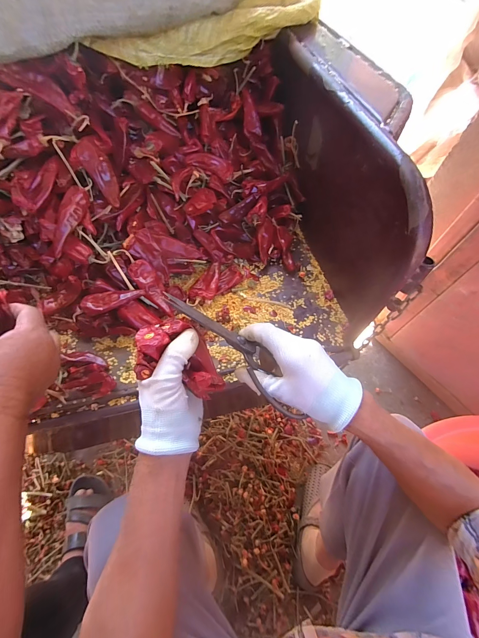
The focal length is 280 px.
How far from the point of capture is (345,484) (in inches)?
17.19

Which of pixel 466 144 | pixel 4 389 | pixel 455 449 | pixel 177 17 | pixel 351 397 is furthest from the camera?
pixel 455 449

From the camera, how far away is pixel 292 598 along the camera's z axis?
0.58m

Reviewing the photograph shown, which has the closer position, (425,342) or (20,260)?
(20,260)

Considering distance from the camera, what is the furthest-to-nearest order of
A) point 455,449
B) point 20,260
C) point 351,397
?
1. point 455,449
2. point 20,260
3. point 351,397

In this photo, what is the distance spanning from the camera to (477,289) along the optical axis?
0.60m

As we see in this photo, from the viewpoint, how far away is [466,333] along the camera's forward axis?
0.66 meters

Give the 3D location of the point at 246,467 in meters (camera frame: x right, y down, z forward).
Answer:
(0.016, 0.361, 0.685)

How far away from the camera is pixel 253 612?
1.817 feet

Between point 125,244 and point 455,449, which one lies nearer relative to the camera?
point 125,244

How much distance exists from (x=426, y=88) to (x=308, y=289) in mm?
773

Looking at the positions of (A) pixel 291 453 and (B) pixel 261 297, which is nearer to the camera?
(B) pixel 261 297

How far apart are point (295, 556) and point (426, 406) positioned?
53.5 centimetres

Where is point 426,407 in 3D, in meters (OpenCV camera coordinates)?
(0.540, 0.257, 0.819)

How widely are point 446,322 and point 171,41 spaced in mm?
768

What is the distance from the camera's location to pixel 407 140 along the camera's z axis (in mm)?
833

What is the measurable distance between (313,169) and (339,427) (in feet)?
1.25

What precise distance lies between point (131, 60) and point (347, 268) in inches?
15.99

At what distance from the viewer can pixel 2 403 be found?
0.24 metres

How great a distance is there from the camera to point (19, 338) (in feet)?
0.87

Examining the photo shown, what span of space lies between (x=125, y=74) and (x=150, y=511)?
21.30 inches

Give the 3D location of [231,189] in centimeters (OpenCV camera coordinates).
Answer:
(-1.3, -21.7, 47.3)

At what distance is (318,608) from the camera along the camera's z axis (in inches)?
22.91
